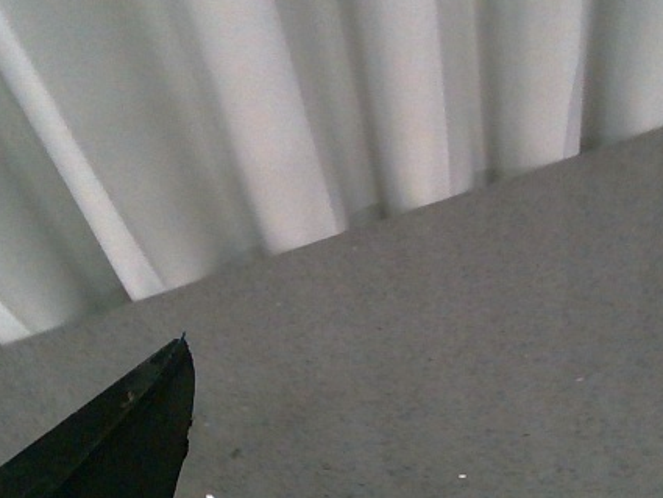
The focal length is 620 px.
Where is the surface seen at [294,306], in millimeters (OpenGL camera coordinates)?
(-37, -58, -641)

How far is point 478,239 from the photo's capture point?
0.667 meters

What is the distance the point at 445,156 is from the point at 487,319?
0.195m

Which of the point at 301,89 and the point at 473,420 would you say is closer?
the point at 473,420

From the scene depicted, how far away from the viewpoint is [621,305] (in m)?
0.556

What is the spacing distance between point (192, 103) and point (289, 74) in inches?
3.78

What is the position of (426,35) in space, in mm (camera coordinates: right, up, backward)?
(92, 206, -583)

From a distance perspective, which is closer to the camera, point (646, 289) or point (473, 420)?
point (473, 420)

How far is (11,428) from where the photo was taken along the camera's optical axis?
1.937ft

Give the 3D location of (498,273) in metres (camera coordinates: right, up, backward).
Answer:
(0.170, -0.025, -0.621)

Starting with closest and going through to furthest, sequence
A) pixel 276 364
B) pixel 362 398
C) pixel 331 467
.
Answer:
pixel 331 467 < pixel 362 398 < pixel 276 364

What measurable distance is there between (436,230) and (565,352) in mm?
216

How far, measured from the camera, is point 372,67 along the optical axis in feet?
2.021

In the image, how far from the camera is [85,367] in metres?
0.633

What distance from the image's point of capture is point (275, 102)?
595 millimetres

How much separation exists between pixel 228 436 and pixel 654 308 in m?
0.393

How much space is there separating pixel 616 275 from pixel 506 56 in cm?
25.5

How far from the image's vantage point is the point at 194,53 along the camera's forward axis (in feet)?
1.841

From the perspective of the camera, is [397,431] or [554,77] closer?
[397,431]

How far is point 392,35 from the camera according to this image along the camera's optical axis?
589 millimetres

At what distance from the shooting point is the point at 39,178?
603mm

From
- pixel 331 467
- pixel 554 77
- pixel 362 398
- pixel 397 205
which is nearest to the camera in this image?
pixel 331 467

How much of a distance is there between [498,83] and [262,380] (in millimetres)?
396
